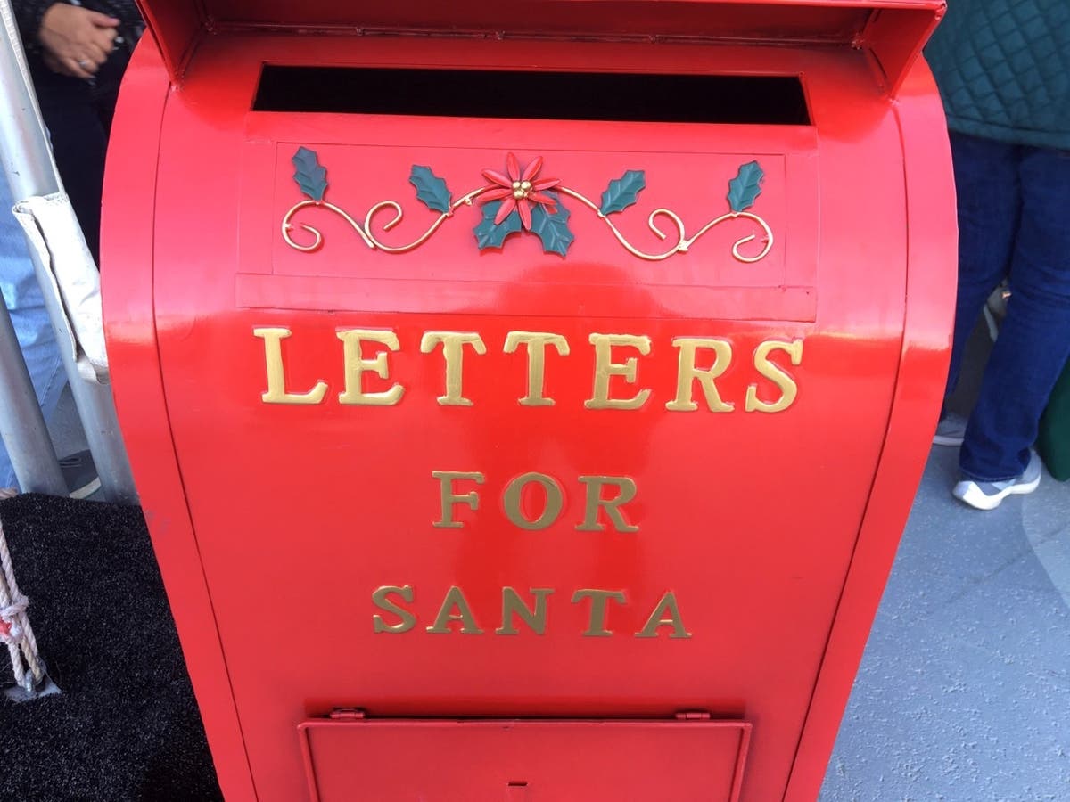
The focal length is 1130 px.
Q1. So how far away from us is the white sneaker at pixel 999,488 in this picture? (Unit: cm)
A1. 277.3 centimeters

